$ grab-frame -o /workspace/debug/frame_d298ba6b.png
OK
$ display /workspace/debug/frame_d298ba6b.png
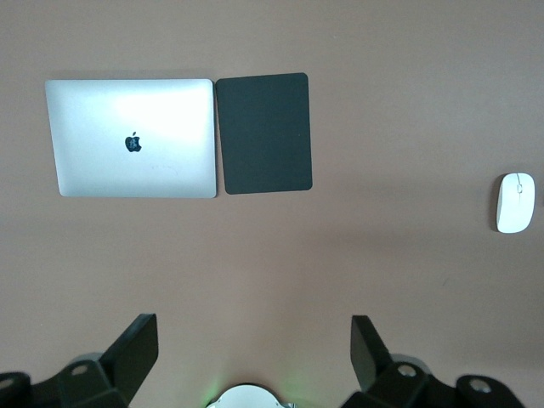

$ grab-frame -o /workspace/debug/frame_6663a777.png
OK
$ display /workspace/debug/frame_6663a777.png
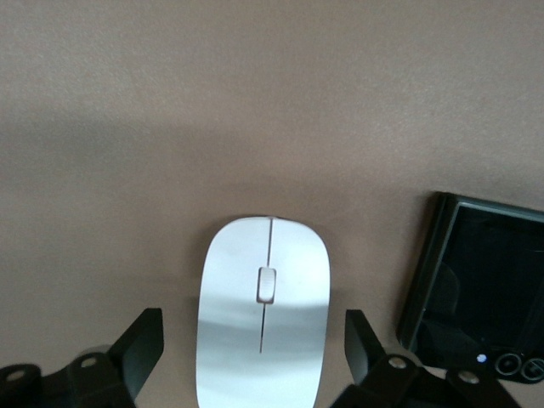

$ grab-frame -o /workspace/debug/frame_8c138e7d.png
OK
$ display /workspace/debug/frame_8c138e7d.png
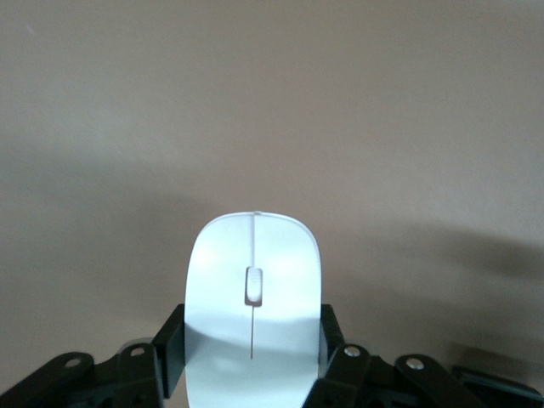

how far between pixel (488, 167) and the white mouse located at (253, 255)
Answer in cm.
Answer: 24.2cm
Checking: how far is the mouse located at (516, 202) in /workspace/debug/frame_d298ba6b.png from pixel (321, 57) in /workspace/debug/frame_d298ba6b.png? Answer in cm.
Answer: 43.5cm
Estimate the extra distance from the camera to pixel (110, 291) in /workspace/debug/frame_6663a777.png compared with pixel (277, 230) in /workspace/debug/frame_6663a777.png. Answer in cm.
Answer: 2.2cm
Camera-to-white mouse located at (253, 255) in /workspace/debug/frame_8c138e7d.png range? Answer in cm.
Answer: 13.1cm
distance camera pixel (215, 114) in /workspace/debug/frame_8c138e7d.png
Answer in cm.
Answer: 27.3cm
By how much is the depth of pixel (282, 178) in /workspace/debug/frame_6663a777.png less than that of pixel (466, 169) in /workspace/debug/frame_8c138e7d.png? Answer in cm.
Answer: 12.5cm
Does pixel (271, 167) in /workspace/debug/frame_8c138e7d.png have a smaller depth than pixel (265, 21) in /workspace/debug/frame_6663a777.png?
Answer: No
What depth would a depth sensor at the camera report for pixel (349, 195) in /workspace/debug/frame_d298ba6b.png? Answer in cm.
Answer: 61.7cm
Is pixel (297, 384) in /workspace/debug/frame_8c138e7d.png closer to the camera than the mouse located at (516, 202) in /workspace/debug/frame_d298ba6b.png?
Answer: Yes
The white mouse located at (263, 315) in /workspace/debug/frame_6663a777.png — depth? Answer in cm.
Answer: 13.8cm
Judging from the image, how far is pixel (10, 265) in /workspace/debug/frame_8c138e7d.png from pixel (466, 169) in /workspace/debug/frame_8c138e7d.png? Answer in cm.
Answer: 39.6cm
